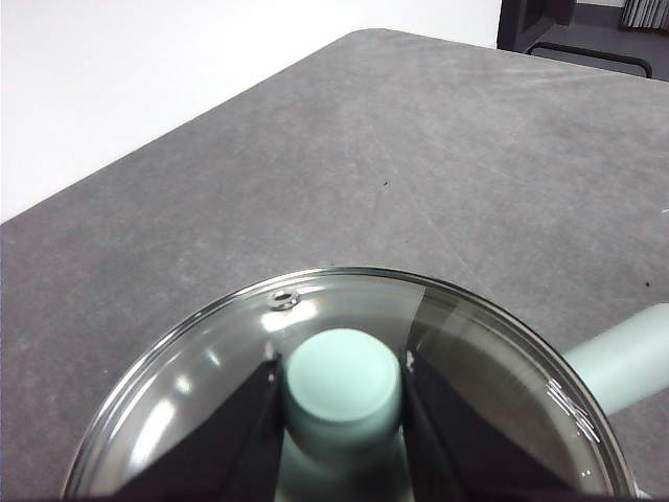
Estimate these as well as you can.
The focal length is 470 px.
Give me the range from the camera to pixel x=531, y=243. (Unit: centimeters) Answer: 40.9 cm, roughly.
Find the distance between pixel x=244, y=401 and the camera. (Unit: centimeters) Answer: Estimated at 9.3 cm.
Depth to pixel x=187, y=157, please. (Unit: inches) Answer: Somewhere near 21.4 in.
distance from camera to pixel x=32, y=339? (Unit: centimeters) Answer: Looks like 36.7 cm.
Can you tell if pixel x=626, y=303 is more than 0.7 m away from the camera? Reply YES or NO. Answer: NO.
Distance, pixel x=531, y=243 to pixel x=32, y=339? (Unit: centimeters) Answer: roughly 41.0 cm
